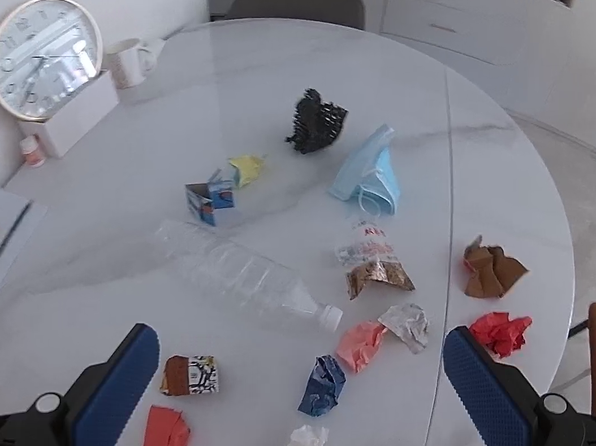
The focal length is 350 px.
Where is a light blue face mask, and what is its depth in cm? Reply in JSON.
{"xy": [370, 173], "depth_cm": 42.9}
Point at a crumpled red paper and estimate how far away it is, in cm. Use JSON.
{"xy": [500, 332], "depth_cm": 33.9}
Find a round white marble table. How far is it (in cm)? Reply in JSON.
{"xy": [504, 162], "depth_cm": 57.6}
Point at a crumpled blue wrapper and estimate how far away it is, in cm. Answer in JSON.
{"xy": [323, 386], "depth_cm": 33.4}
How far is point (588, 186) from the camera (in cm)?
171.9
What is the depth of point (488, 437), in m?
0.075
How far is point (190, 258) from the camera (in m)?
0.420
